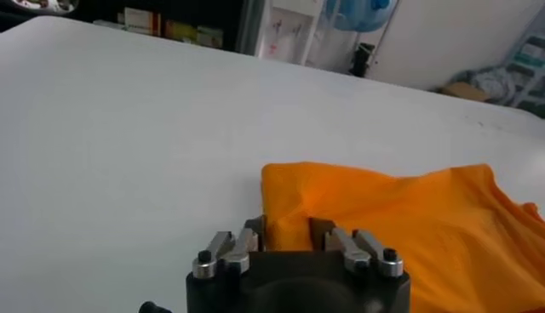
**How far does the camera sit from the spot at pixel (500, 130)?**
20.3 in

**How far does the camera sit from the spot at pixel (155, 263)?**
6.8 in

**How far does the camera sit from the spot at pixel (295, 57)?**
62.4 in

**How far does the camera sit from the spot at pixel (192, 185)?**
9.0 in

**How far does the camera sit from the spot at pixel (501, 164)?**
15.8 in

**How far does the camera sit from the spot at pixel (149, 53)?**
16.0 in

